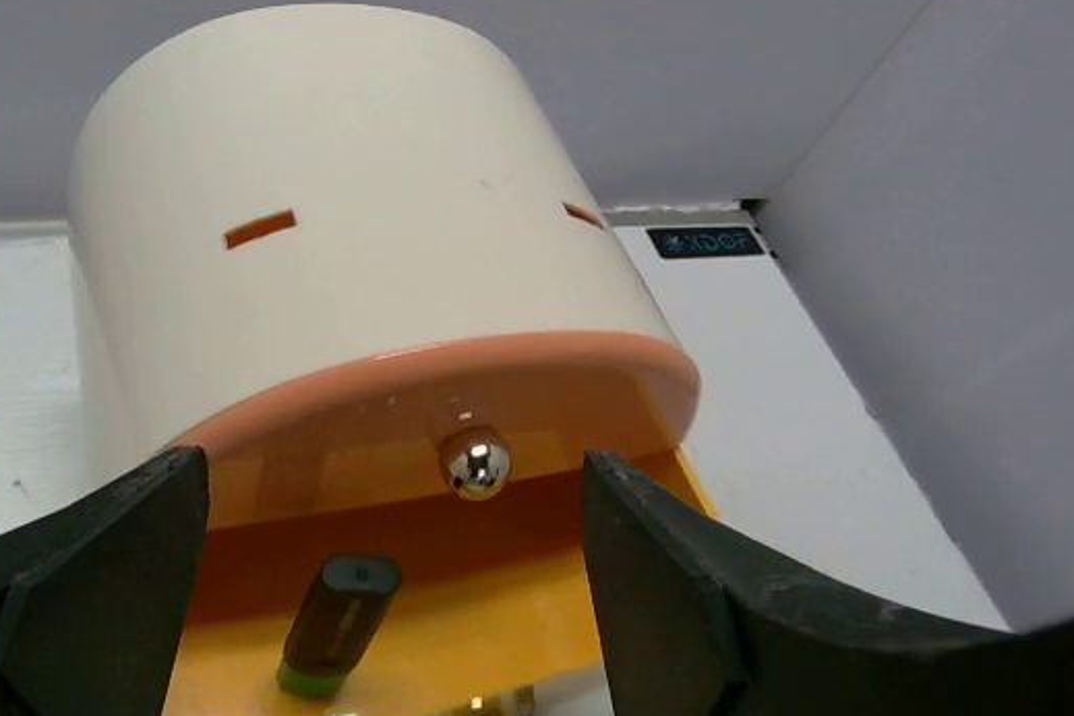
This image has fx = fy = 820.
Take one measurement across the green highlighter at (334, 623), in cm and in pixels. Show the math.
True span ~ 2.4 cm
Endpoints: (300, 606), (368, 640)
Span in pixels = sqrt((368 - 300)**2 + (640 - 606)**2) = 76 px
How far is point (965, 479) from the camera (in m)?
0.60
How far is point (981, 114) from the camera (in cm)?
57.2
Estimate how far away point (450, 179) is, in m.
0.27
